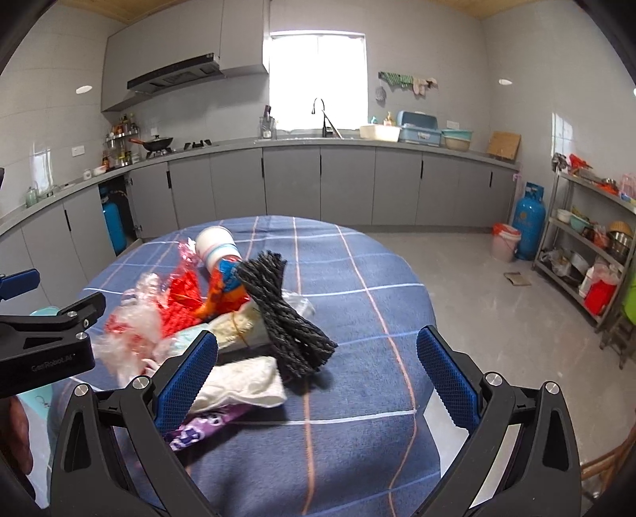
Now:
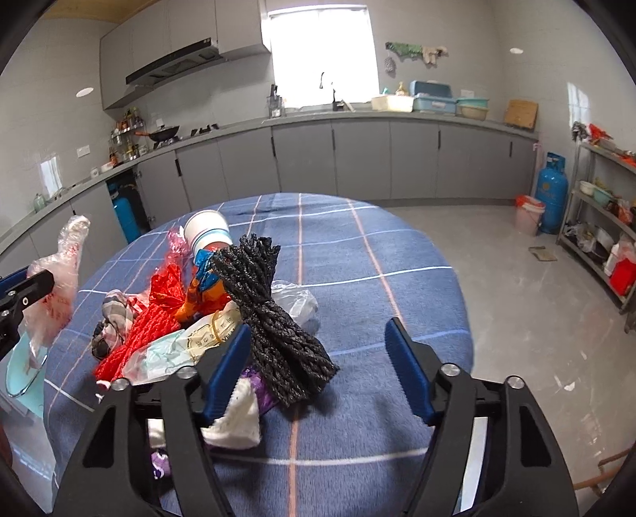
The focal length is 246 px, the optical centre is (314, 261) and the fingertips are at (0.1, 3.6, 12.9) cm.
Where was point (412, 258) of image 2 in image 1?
[391, 276]
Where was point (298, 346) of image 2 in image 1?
[307, 330]
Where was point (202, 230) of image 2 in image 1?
[215, 244]
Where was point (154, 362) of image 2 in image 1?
[186, 345]
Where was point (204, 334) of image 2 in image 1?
[226, 326]
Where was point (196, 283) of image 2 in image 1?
[222, 285]
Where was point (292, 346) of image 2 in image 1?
[302, 331]
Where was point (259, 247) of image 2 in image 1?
[274, 260]
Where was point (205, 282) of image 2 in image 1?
[230, 285]
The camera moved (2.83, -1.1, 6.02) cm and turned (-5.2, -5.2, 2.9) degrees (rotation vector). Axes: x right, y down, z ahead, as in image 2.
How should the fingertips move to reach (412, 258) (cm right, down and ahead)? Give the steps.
Match in image 1: (391, 276)
Lens distortion: small
Corrected for the turn = (391, 276) rotated by (5.2, 5.2, -2.9) degrees = (416, 249)
Shift in y = 249 − 258 = -9 px, too small to triangulate
Depth ≈ 27.7 cm
Right of the camera ≈ 11.6 cm
Down from the camera ≈ -0.3 cm
From the fingertips = (right, down, depth) − fingertips = (11.6, -0.3, 27.7) − (0.1, 3.6, 12.9) = (11.5, -3.9, 14.8) cm
Would closing now pinch that exact spot? no
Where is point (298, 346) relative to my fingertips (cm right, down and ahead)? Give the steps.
Match in image 1: (307, 330)
Lens distortion: small
Corrected for the turn = (307, 330) rotated by (5.2, 5.2, -2.9) degrees = (332, 306)
Shift in y = 306 − 346 = -40 px
Pixels from centre = 306 − 261 = 45 px
Depth = (focal length × move down − pixels from centre × move ahead) ÷ shift = (246 × (-1.1) − 45 × 6.02) ÷ (-40) = (-270.6 − 270.9) ÷ (-40) = -541.5 ÷ (-40) = 13.5 cm
Right of the camera ≈ -0.9 cm
Down from the camera ≈ 4.9 cm
From the fingertips = (right, down, depth) − fingertips = (-0.9, 4.9, 13.5) − (0.1, 3.6, 12.9) = (-1.0, 1.3, 0.6) cm
Would closing now pinch that exact spot? maybe
